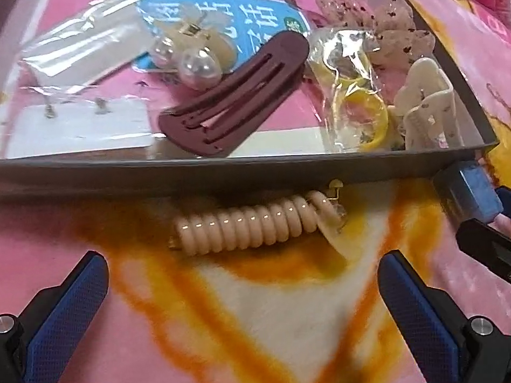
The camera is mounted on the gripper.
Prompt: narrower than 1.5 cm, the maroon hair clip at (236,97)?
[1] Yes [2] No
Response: 2

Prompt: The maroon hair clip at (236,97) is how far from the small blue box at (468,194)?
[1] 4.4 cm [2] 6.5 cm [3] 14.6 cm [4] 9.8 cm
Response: 3

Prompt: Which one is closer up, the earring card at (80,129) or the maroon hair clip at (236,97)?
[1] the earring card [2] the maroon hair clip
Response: 1

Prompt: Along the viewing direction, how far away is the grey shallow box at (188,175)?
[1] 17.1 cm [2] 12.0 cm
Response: 2

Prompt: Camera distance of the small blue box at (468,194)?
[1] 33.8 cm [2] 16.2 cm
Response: 2

